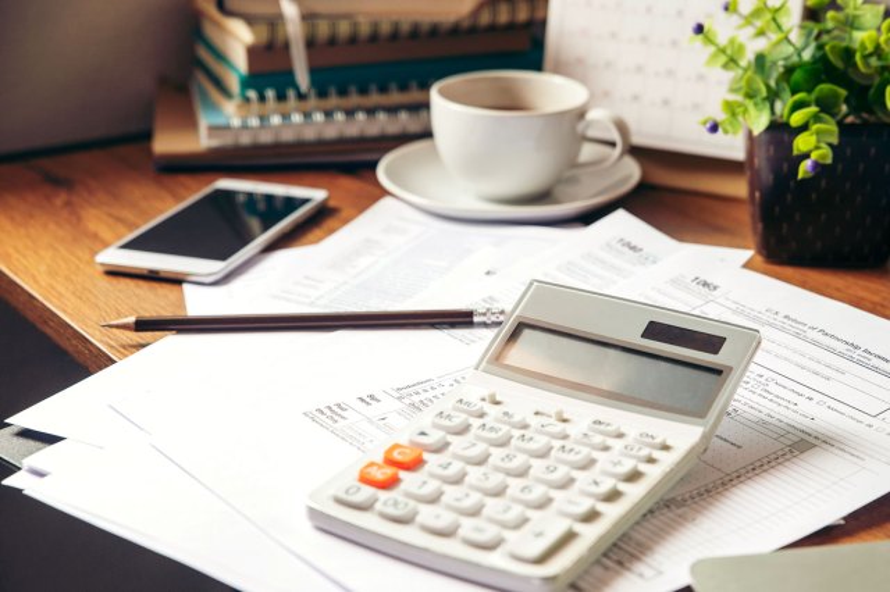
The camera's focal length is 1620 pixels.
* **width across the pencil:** 0.006 meters
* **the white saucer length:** 0.141 meters
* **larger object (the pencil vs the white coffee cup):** the pencil
